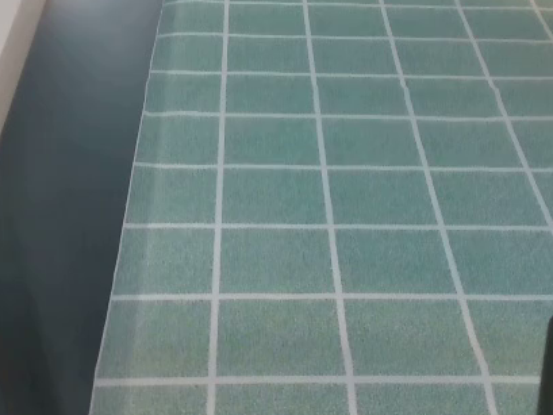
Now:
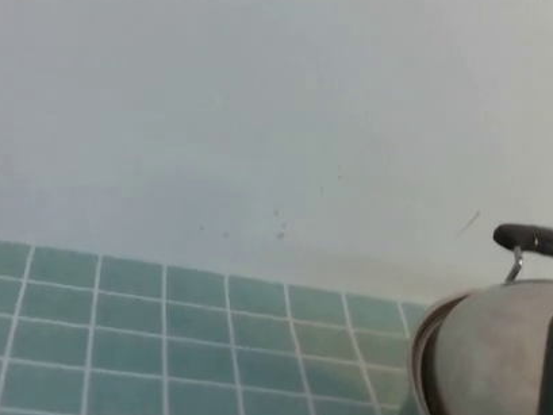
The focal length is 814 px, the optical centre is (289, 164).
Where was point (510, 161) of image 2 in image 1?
out of view
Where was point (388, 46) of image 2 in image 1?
out of view
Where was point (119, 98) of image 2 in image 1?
out of view
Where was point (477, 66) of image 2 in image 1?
out of view
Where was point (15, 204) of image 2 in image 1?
out of view
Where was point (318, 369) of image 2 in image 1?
out of view
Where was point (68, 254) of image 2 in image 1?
out of view
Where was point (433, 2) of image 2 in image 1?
out of view
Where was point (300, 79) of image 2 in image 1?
out of view
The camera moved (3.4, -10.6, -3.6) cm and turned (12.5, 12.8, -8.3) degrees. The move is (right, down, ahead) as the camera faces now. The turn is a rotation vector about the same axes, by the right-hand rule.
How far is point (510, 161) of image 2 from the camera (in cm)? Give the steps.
In image 1: out of view, so can't triangulate
Estimated depth ~ 63.3 cm
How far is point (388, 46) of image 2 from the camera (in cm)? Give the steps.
In image 1: out of view, so can't triangulate
Estimated depth ~ 57.7 cm
